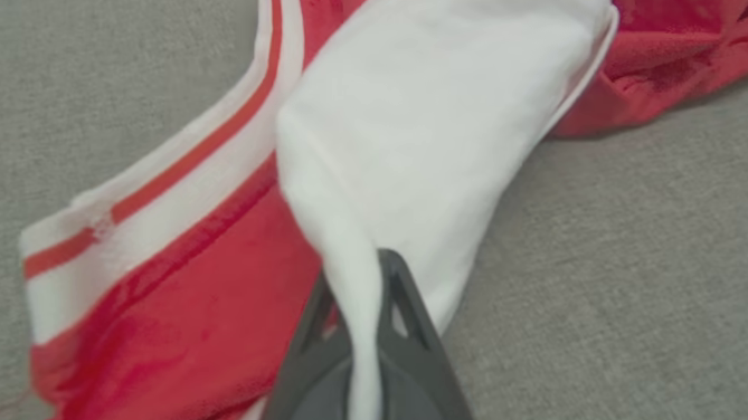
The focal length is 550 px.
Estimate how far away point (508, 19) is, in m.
0.13
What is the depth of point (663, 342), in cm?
13.2
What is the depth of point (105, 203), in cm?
12.8
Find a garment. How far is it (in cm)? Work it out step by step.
Location: (441, 83)
Opposite edges: (278, 136), (478, 245)
Span in the image = sqrt((478 - 278)^2 + (245 - 136)^2) = 228 px
Physical span: about 4.7 cm
Distance from the camera = focal length * physical span / span in the image = 550 * 4.7 / 228 = 11.3 cm
